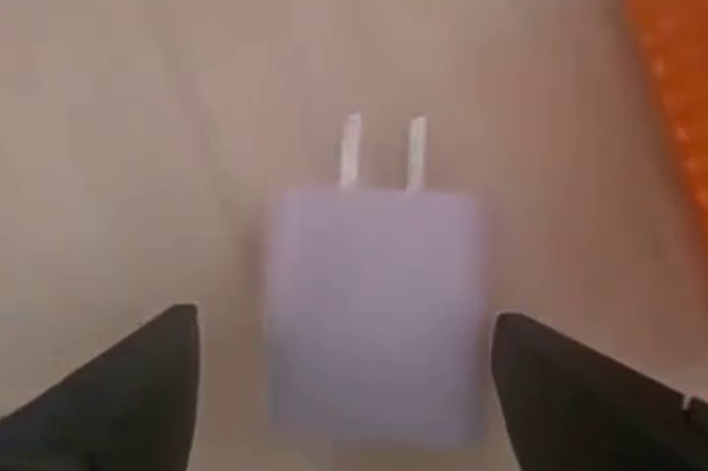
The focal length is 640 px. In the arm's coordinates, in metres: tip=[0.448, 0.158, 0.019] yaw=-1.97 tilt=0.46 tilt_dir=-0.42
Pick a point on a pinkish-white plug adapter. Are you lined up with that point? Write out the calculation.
Pinkish-white plug adapter: at (379, 306)
Going straight down, the gripper lands at: (358, 346)
Offset right in the picture ≈ 0.004 m
Offset up in the picture ≈ 0.007 m
Picture right, in the arm's axes = (cos(yaw), sin(yaw)) = (cos(-1.97), sin(-1.97)) = (-0.389, -0.921)
Picture up, in the arm's axes = (-sin(yaw), cos(yaw)) = (0.921, -0.389)
Move = offset right × picture right + offset up × picture up = 0.004 × (-0.389, -0.921) + 0.007 × (0.921, -0.389) = (0.005, -0.006) m
New position = tip + move = (0.448, 0.158) + (0.005, -0.006) = (0.453, 0.152) m
Length of the move = √(0.005² + (-0.006)²) = 0.008 m
Lined up (within 0.02 m)? 0.008 < 0.02, so yes
